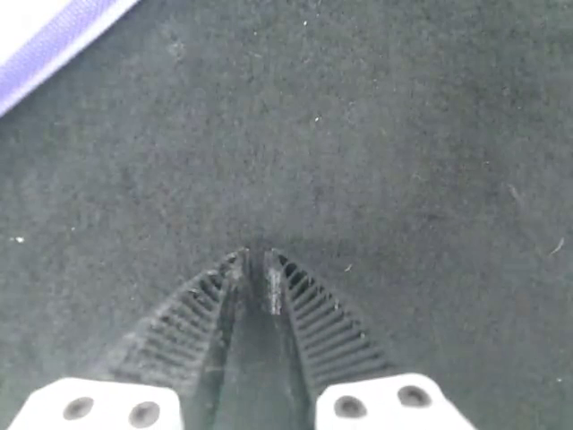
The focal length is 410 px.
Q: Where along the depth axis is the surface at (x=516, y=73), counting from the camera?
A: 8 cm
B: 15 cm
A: B
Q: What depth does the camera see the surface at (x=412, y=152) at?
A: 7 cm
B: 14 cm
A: B
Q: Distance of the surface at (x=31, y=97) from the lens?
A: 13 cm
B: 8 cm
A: A
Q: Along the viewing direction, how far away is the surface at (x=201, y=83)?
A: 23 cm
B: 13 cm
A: B
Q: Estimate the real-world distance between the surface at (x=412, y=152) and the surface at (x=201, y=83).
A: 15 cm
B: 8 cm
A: B
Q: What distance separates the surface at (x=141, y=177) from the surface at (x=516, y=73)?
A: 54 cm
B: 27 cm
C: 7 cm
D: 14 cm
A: D
